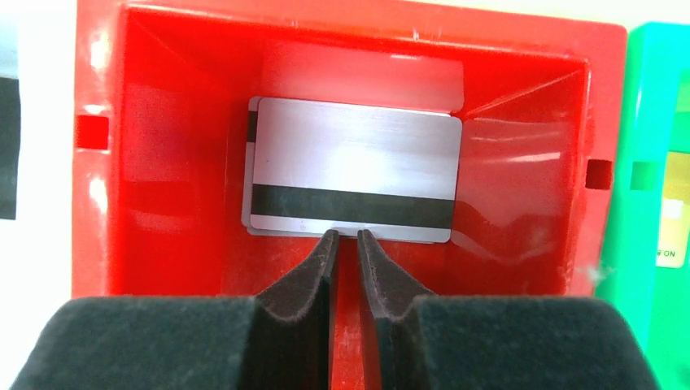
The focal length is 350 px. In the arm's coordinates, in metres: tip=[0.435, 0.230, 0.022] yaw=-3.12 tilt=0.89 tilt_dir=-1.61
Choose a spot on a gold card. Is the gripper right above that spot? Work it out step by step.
Gold card: pixel (669, 235)
Spot straight below the gripper: (347, 236)
Gap right in the picture ~ 0.153 m
Gap up in the picture ~ -0.001 m
Picture right, in the arm's axes = (cos(yaw), sin(yaw)) = (cos(-3.12), sin(-3.12)) = (-1.000, -0.022)
Picture up, in the arm's axes = (-sin(yaw), cos(yaw)) = (0.022, -1.000)
Move = gap right * picture right + gap up * picture up = 0.153 * (-1.000, -0.022) + (-0.001) * (0.022, -1.000) = (-0.153, -0.002) m
Goal = tip + move = (0.435, 0.230) + (-0.153, -0.002) = (0.282, 0.228) m
Length of the move = sqrt((-0.153)**2 + (-0.002)**2) = 0.153 m
Lined up (within 0.02 m)? 0.153 >= 0.02, so no
